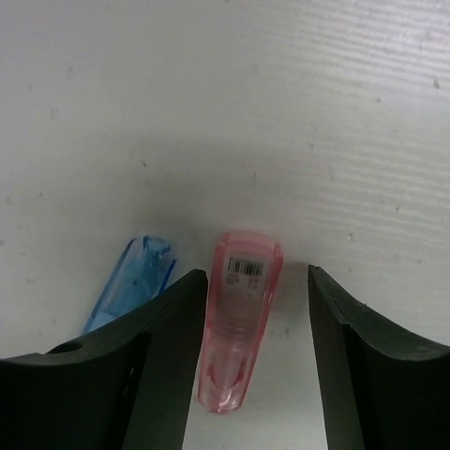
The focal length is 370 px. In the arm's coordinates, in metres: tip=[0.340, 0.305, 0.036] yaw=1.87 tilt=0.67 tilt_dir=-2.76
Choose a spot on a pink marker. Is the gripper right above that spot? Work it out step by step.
Pink marker: at (247, 258)
Where the gripper would land: (257, 275)
Offset right in the image ≈ -0.003 m
Offset up in the image ≈ 0.007 m
Image right, in the arm's axes = (cos(yaw), sin(yaw)) = (cos(1.87), sin(1.87)) = (-0.295, 0.956)
Image up, in the arm's axes = (-sin(yaw), cos(yaw)) = (-0.956, -0.295)
Move = offset right × image right + offset up × image up = -0.003 × (-0.295, 0.956) + 0.007 × (-0.956, -0.295) = (-0.006, -0.005) m
New position = tip + move = (0.340, 0.305) + (-0.006, -0.005) = (0.334, 0.300) m
Length of the move = √((-0.006)² + (-0.005)²) = 0.008 m
Lined up (within 0.02 m)? 0.008 < 0.02, so yes
